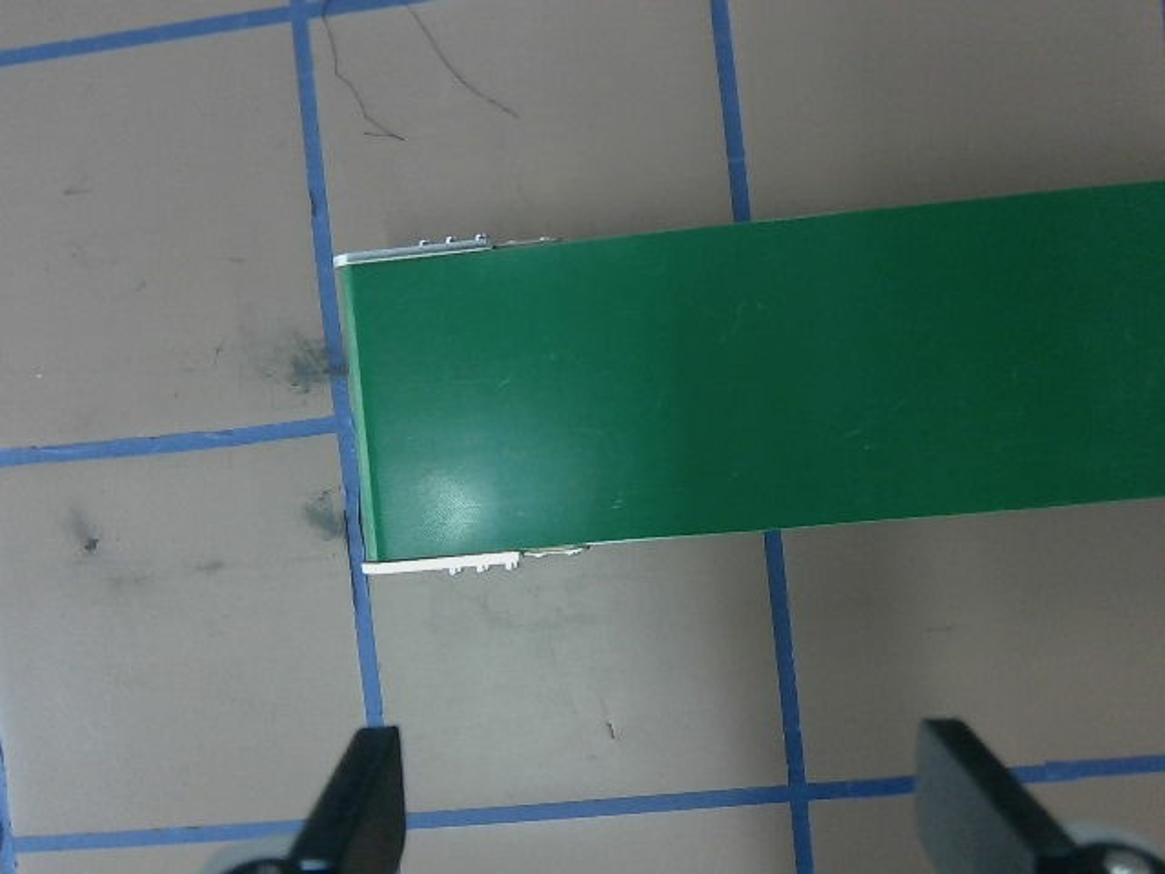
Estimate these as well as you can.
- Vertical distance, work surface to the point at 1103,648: 0 mm.
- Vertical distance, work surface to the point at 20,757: 0 mm.
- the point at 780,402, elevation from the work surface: 68 mm.
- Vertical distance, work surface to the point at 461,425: 68 mm.
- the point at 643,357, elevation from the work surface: 67 mm.
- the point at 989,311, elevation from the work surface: 67 mm.
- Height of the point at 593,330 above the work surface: 67 mm.
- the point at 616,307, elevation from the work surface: 67 mm.
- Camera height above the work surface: 483 mm.
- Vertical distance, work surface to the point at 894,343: 67 mm.
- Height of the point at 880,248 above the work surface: 67 mm.
